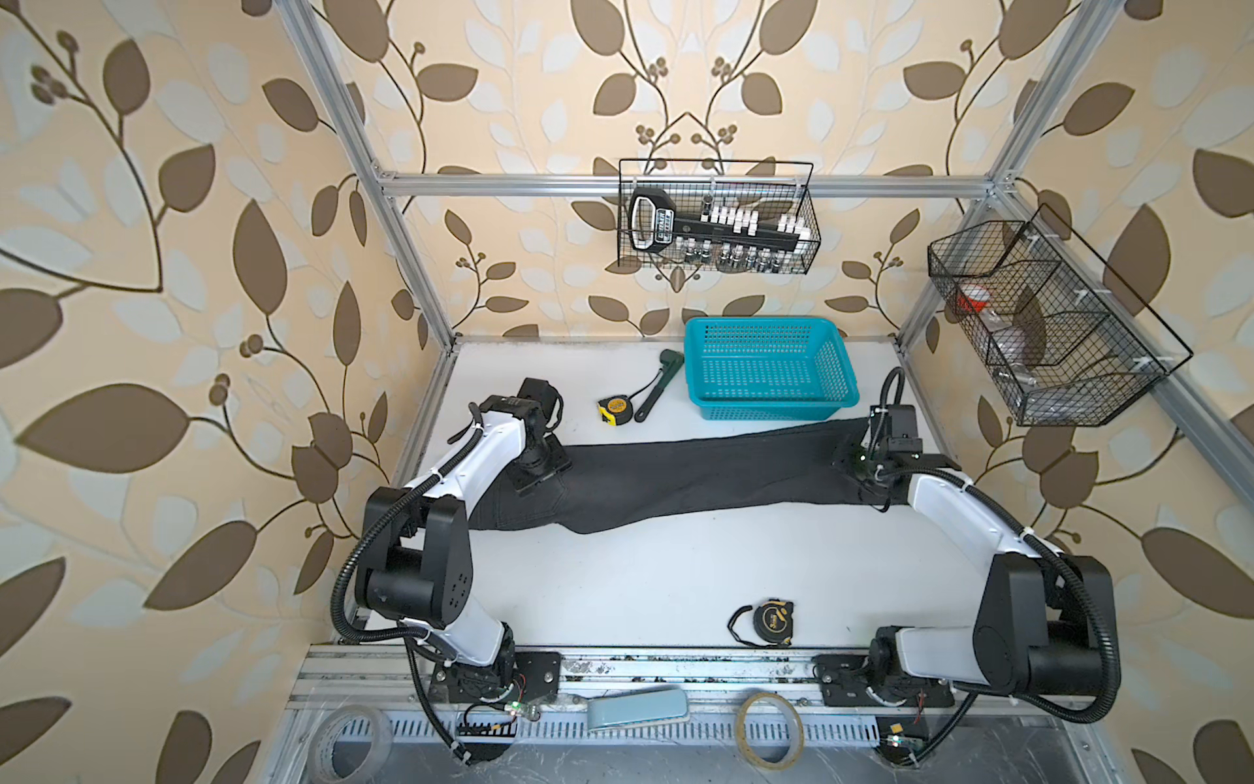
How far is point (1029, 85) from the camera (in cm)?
81.5
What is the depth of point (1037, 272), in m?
0.806
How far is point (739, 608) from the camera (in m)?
0.827
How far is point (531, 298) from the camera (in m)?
1.167
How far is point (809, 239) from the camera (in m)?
0.843
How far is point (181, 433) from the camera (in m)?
0.570
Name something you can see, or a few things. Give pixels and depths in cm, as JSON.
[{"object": "brown tape ring", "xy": [796, 722], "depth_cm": 68.2}, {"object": "yellow black tape measure", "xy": [615, 411], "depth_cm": 105.4}, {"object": "black socket set holder", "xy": [705, 234], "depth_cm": 87.2}, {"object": "side black wire basket", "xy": [1062, 340], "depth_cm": 74.7}, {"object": "rear black wire basket", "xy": [682, 213], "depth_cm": 85.8}, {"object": "black tape measure with strap", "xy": [774, 620], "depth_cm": 78.5}]
